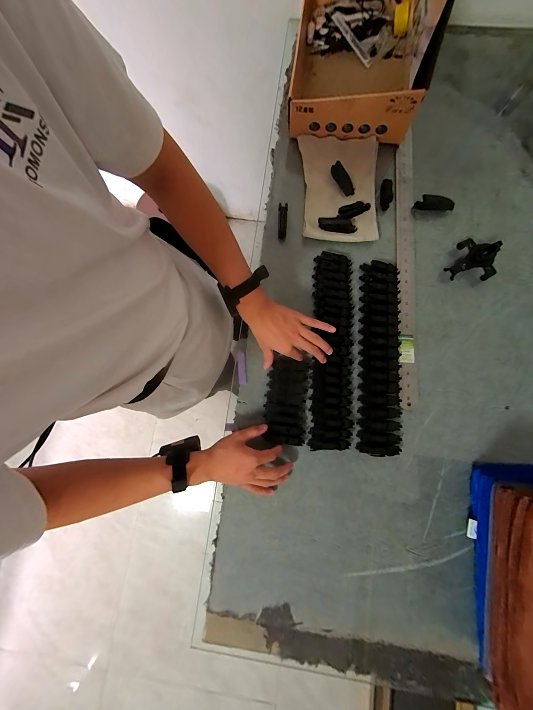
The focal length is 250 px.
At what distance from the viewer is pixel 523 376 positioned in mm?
533

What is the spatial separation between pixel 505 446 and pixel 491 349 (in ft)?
0.661

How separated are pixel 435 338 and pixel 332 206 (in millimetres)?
378

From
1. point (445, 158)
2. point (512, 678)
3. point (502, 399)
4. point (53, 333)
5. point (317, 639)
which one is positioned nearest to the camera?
point (53, 333)

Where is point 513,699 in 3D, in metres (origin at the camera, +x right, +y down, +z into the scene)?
(0.336, 0.470, 0.345)

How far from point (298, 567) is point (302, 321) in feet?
1.515

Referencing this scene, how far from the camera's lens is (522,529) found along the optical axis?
1.206 ft

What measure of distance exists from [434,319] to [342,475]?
0.390m

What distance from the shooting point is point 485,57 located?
0.745m

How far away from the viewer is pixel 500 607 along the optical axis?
0.388 meters

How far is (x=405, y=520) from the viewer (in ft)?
1.609

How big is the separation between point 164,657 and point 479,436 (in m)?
1.822

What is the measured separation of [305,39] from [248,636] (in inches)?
56.62

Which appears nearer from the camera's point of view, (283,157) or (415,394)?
(415,394)

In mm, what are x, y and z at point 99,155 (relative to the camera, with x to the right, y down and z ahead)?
(-164, -195, 247)

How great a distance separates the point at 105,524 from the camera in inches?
52.49

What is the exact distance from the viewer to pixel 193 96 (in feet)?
3.440

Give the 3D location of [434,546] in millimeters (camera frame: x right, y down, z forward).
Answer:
(320, 366, 482)

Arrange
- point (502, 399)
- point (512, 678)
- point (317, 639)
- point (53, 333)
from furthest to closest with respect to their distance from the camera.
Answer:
point (502, 399) → point (317, 639) → point (512, 678) → point (53, 333)

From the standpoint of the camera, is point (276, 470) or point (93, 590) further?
point (93, 590)

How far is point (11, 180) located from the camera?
160 millimetres

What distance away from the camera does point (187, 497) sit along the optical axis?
1421 millimetres

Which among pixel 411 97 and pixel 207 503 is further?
pixel 207 503
